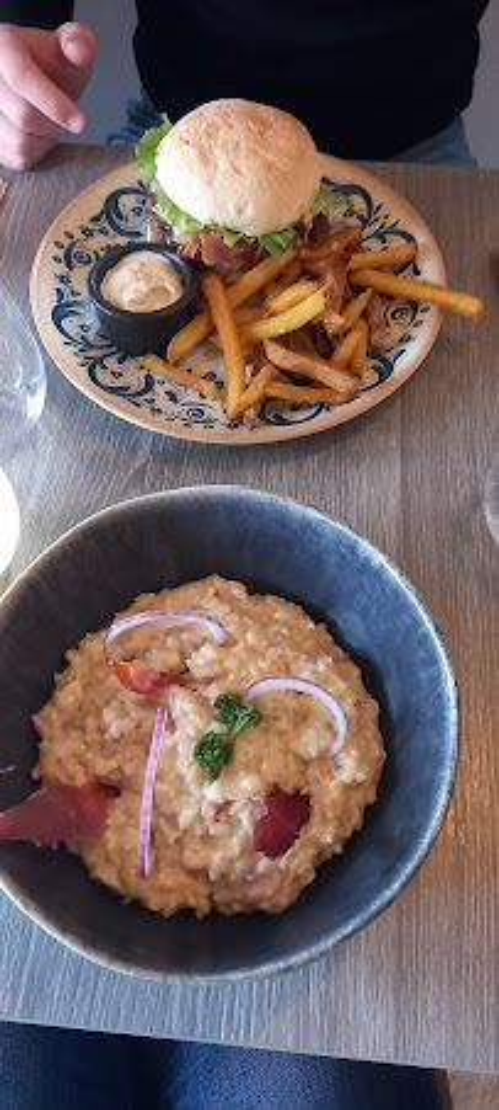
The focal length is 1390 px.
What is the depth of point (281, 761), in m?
0.709
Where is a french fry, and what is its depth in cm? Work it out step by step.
Pixel: (227, 338)
Edge pixels: (215, 274), (232, 417)
Apparent span = sqrt((232 - 215)^2 + (417 - 274)^2) = 144 px
Real span ≈ 9.5 cm
Distance from the camera = focal length * real span / apparent span = 1390 * 9.5 / 144 = 91.7 cm
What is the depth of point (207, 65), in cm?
111.0
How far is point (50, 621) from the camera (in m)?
0.740
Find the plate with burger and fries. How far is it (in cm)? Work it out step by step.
Pixel: (264, 284)
Edge pixels: (38, 264), (480, 303)
Apparent span = sqrt((480 - 38)^2 + (303 - 264)^2) = 444 px
Real span ≈ 29.8 cm
Distance from the camera = focal length * real span / apparent span = 1390 * 29.8 / 444 = 93.3 cm
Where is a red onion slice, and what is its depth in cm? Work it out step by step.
Pixel: (148, 793)
Edge pixels: (141, 877), (161, 710)
Apparent span = sqrt((161 - 141)^2 + (877 - 710)^2) = 168 px
Real span ≈ 8.4 cm
Distance from the camera = focal length * real span / apparent span = 1390 * 8.4 / 168 = 69.5 cm
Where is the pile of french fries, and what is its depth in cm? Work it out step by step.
Pixel: (291, 323)
Edge pixels: (153, 372), (468, 294)
Apparent span = sqrt((468 - 153)^2 + (372 - 294)^2) = 325 px
Real span ≈ 21.5 cm
Distance from the camera = focal length * real span / apparent span = 1390 * 21.5 / 325 = 92.0 cm
